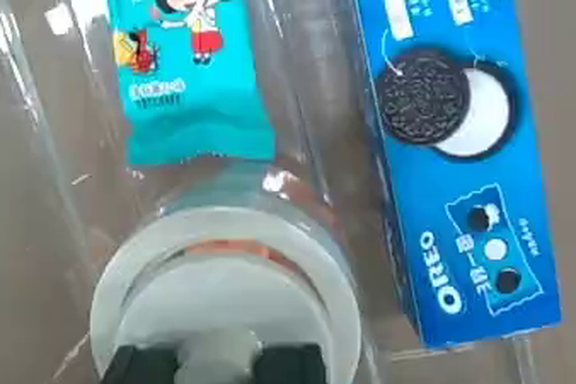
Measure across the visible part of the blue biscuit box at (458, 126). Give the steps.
Actual size ~ 6.3 cm
Edge pixels: (376, 140), (532, 115)
Size in pixels = sqrt((532 - 376)**2 + (140 - 115)**2) = 158 px
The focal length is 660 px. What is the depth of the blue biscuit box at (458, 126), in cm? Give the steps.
Depth = focal length * actual size / size in pixels = 660 * 6.3 / 158 = 26.3 cm
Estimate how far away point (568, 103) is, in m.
0.346
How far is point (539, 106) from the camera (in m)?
0.347
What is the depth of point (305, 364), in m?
0.147
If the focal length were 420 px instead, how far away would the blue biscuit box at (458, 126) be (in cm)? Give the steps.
Depth = focal length * actual size / size in pixels = 420 * 6.3 / 158 = 16.7 cm
